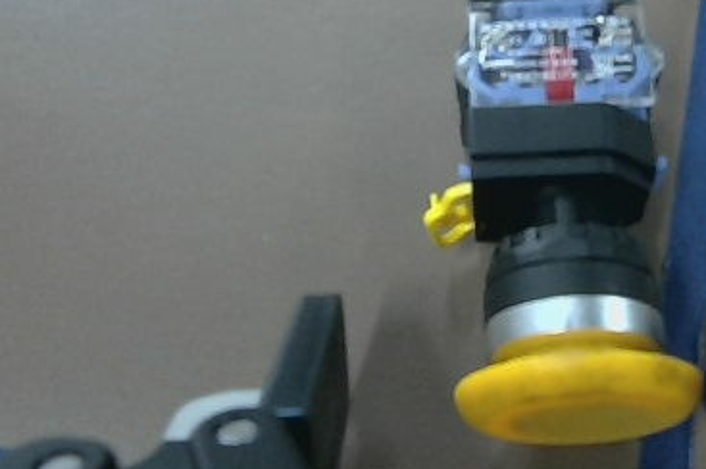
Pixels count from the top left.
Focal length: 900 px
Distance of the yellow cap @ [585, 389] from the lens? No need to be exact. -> ~13 cm
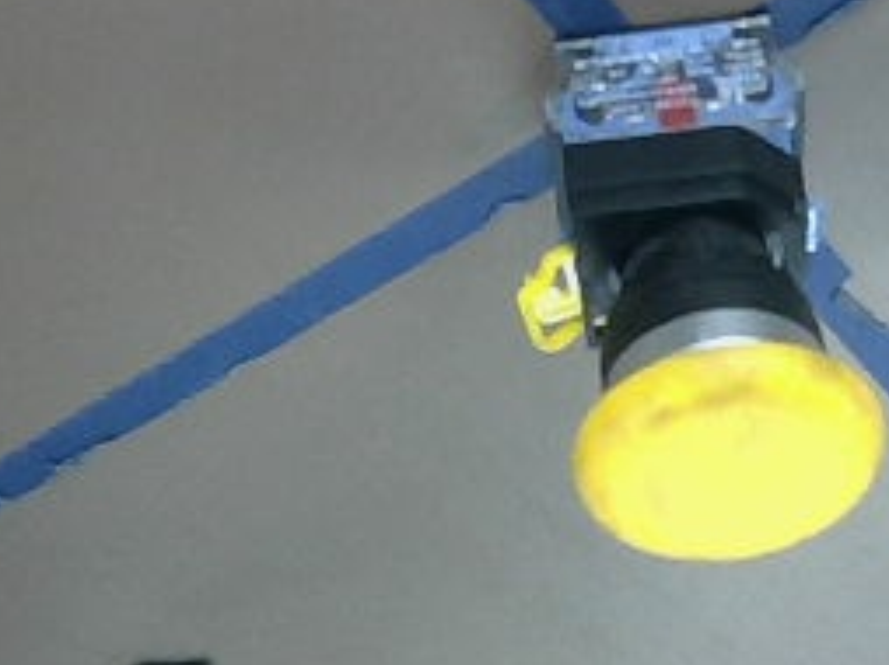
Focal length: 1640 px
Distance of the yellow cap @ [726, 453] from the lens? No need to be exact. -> ~20 cm
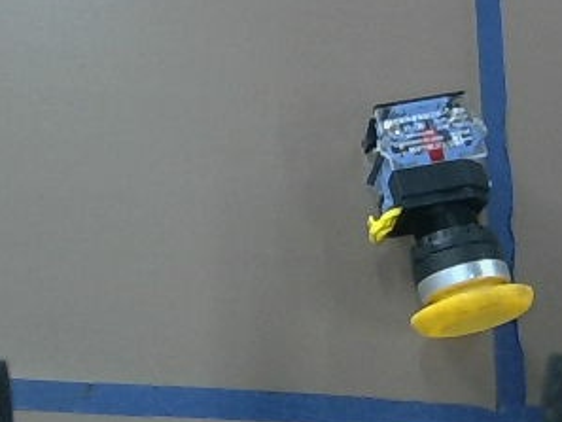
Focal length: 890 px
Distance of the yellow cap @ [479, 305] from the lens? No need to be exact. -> ~27 cm
